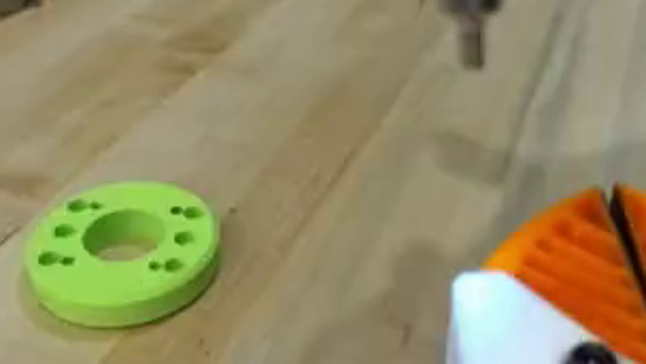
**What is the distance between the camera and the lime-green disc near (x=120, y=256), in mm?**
That's 385 mm.

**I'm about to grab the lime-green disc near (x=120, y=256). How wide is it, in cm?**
8.6 cm wide.

